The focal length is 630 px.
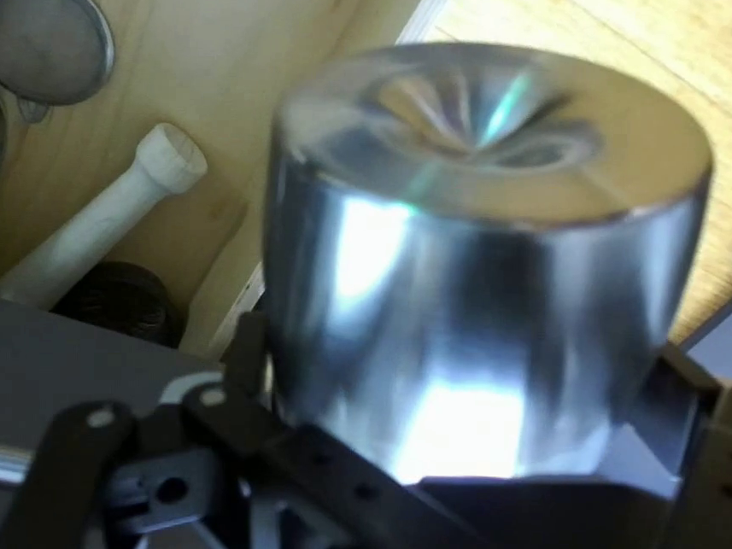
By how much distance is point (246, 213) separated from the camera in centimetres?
42.7

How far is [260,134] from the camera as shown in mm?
400

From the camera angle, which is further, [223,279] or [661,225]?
[223,279]

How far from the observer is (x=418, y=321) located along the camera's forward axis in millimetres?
113

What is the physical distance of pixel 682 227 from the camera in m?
0.111

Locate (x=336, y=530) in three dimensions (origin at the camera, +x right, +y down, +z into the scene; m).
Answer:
(-0.004, 0.032, 0.079)

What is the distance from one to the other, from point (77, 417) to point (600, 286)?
9.1cm

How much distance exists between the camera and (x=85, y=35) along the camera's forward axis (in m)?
0.339

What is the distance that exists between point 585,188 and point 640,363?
39 mm

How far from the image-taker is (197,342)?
1.284 ft

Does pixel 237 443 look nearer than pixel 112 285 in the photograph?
Yes

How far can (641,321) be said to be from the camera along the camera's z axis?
0.119 metres

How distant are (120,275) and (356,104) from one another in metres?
0.316

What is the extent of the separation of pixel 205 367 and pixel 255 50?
191 millimetres

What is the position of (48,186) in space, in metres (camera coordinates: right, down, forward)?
(-0.203, -0.056, 0.384)

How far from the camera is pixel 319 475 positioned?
3.43 inches

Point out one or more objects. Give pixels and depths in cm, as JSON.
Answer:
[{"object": "pulled-out drawer", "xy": [194, 49], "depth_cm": 36.1}, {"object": "pale rod", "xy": [98, 222], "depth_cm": 35.8}]

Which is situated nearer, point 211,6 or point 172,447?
point 172,447
